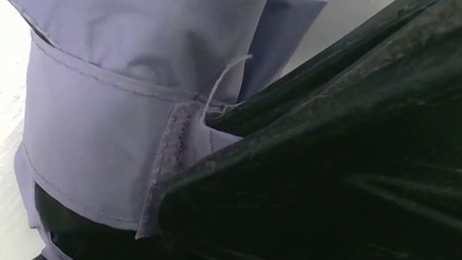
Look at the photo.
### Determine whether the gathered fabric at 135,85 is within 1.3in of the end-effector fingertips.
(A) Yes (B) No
B

